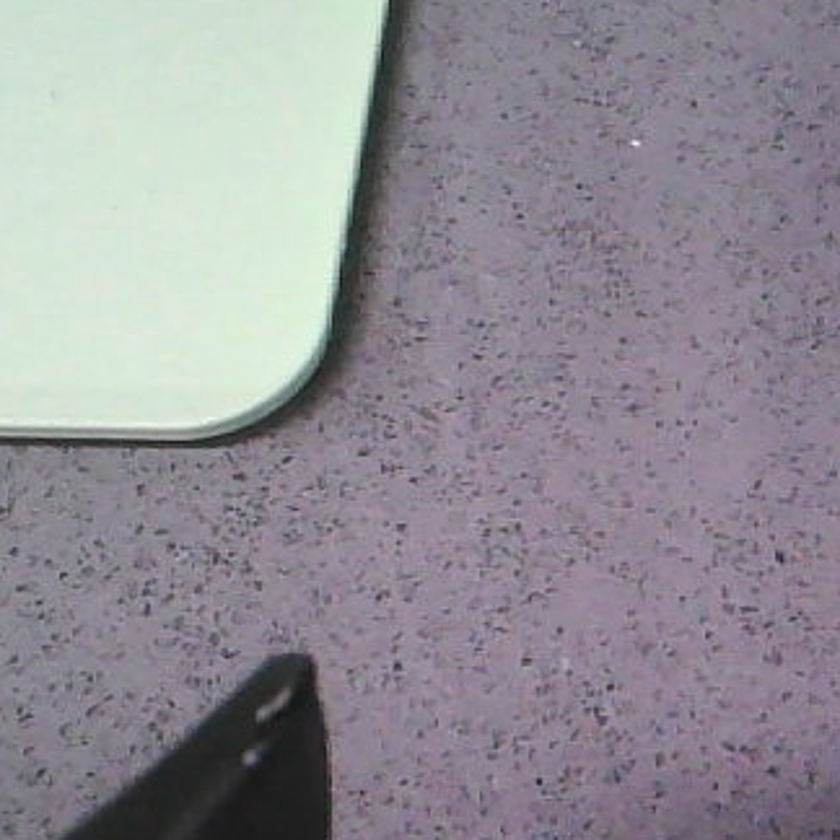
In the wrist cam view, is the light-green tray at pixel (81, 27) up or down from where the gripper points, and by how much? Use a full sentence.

On the wrist cam picture, the light-green tray is away from where the fingers aim, vertically, by 3.4 cm up.

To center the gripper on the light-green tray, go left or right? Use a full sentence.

The light-green tray lies to the gripper's left.

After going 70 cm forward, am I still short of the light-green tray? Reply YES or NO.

NO

